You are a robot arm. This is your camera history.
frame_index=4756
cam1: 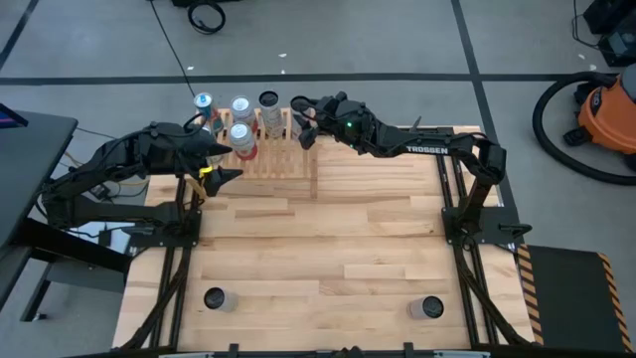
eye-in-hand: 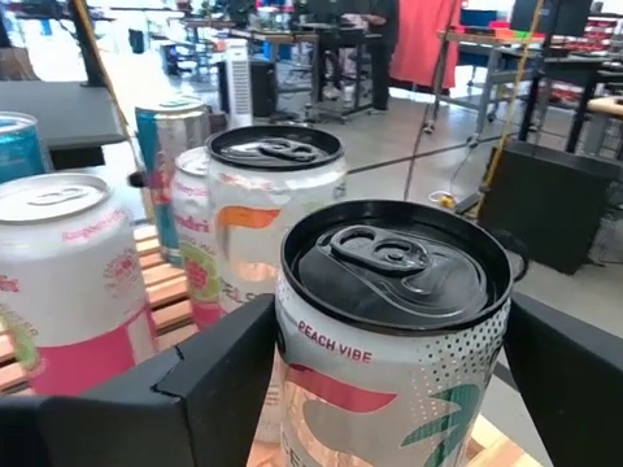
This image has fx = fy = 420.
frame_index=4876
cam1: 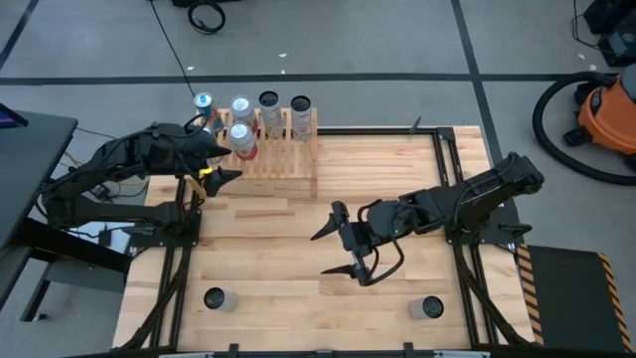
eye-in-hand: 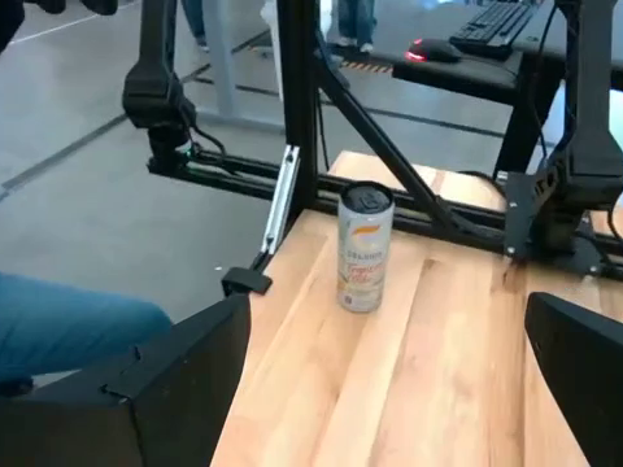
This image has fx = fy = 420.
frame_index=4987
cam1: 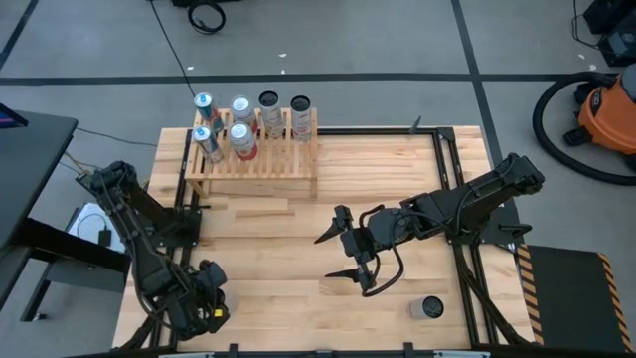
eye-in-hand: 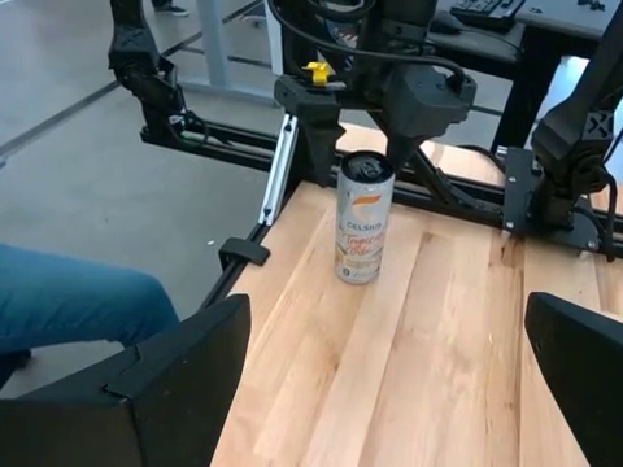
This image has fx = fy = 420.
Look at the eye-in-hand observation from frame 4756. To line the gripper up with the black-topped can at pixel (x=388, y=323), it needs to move 0.004 m to the left.
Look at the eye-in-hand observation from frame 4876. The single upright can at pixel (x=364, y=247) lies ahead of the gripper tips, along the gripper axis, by 0.306 m.
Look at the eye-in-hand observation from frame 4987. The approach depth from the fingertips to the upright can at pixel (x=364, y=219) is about 0.312 m.
